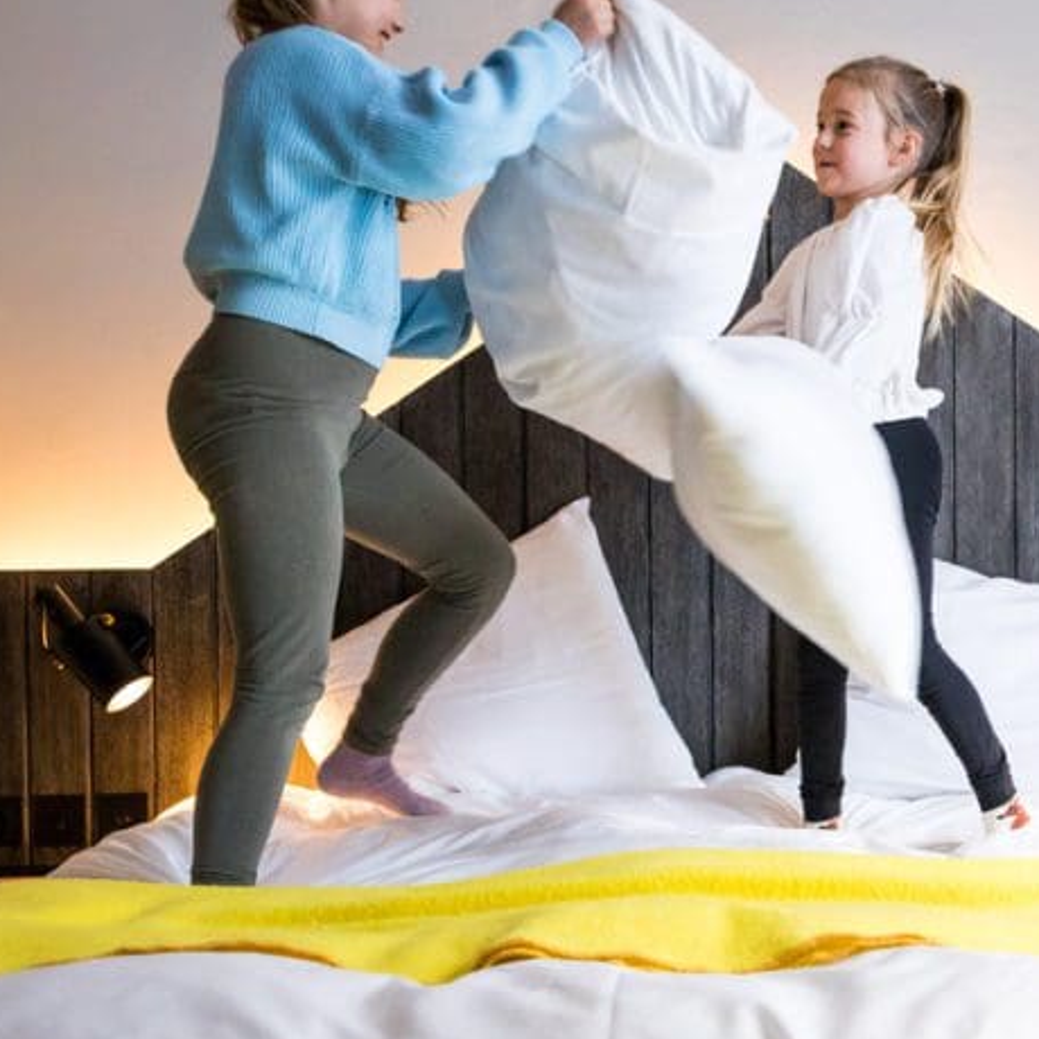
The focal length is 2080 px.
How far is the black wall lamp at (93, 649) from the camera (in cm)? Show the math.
Edge pixels: (41, 585), (149, 693)
Physical span ≈ 22.4 cm
Span in pixels = sqrt((149 - 41)^2 + (693 - 585)^2) = 153 px
Distance from the camera = focal length * physical span / span in pixels = 2080 * 22.4 / 153 = 304.5 cm
